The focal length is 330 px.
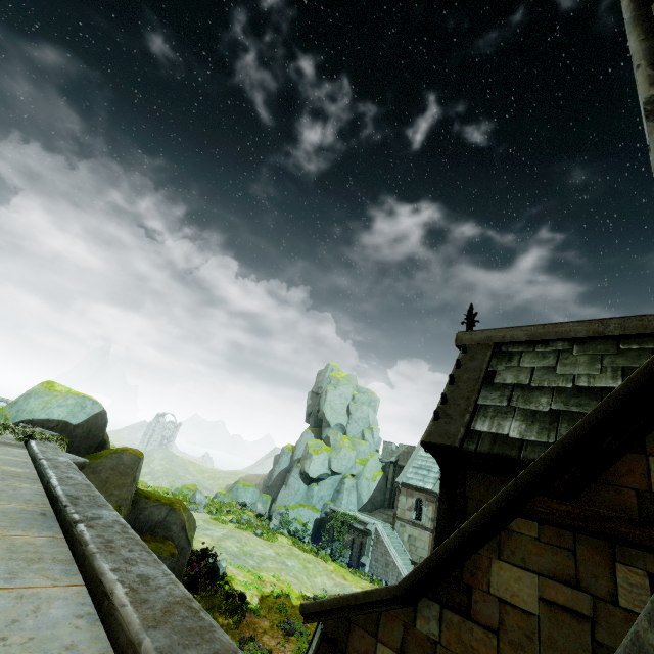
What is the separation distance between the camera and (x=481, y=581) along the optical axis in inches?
183

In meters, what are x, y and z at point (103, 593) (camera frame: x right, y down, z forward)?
(-1.85, 2.21, 2.71)

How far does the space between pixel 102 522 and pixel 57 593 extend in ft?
4.53

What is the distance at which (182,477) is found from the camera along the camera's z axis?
216 ft

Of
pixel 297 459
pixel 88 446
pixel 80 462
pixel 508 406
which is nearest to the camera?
pixel 508 406

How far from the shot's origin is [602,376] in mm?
5879

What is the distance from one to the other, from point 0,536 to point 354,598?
16.4 feet

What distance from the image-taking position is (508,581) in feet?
14.6

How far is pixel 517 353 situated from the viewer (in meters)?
7.40

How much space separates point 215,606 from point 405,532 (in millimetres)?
19736

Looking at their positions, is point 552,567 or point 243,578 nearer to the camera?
point 552,567

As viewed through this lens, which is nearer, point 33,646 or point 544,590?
point 33,646

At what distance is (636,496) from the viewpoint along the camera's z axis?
402 cm

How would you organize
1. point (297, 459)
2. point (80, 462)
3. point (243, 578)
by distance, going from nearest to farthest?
point (80, 462) < point (243, 578) < point (297, 459)

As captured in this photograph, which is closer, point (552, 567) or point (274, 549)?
point (552, 567)

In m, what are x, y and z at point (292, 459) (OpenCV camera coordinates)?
(-4.34, 16.78, 41.47)

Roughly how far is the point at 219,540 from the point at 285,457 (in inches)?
814

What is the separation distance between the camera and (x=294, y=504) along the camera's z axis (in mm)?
34344

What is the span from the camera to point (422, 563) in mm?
5023

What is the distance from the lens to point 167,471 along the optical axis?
6625cm

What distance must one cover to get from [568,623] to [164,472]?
75721mm

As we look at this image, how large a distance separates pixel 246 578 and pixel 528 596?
717 inches

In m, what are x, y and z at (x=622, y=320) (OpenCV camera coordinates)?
(5.76, -0.13, 6.37)
